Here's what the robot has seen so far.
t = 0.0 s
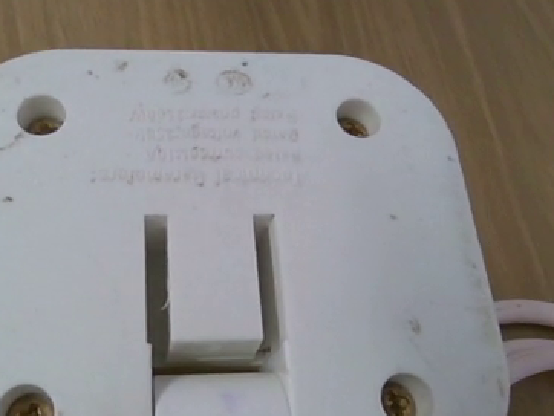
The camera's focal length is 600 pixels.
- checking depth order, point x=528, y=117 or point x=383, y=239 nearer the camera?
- Point x=383, y=239.
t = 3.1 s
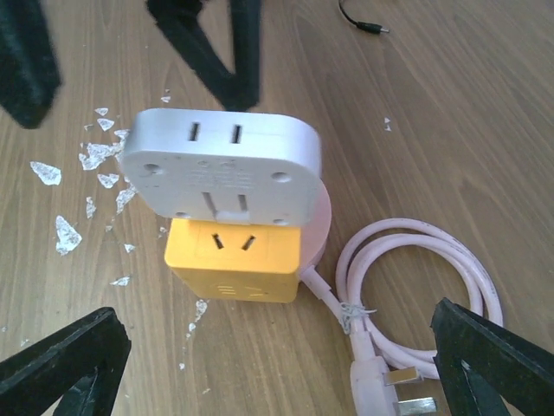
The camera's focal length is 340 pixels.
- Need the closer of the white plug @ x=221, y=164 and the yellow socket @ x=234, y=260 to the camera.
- The white plug.
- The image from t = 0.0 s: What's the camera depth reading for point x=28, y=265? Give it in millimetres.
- Approximately 62 millimetres.
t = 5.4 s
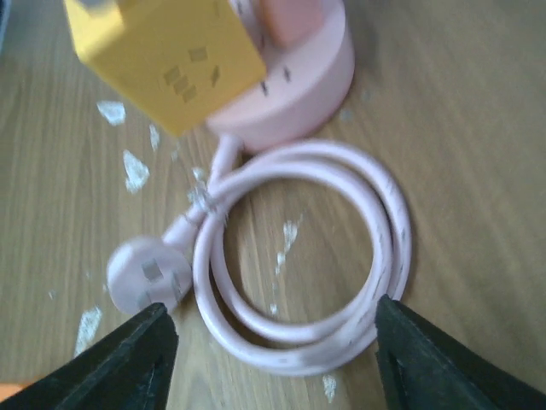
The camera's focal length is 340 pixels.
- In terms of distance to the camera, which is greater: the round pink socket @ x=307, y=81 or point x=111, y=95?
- Point x=111, y=95.
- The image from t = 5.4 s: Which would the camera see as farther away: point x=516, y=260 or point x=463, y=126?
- Point x=463, y=126.
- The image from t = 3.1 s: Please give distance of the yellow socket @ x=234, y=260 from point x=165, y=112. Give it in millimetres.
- Approximately 68 millimetres.
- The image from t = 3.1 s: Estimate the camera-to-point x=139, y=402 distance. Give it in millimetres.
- Approximately 195 millimetres.
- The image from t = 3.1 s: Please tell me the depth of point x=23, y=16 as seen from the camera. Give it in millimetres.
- Approximately 69 millimetres.
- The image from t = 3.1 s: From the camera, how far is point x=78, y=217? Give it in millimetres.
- Approximately 255 millimetres.
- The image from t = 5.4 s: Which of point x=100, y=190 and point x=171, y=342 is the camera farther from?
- Point x=100, y=190.
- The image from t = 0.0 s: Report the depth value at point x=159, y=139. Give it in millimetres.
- Approximately 73 millimetres.
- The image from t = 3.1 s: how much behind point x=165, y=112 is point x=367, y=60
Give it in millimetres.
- Approximately 229 millimetres.
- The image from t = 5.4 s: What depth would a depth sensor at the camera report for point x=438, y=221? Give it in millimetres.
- Approximately 140 millimetres.
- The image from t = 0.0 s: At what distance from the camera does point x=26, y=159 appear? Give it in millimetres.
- Approximately 68 millimetres.
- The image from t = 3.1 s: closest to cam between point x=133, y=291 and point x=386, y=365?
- Point x=386, y=365.
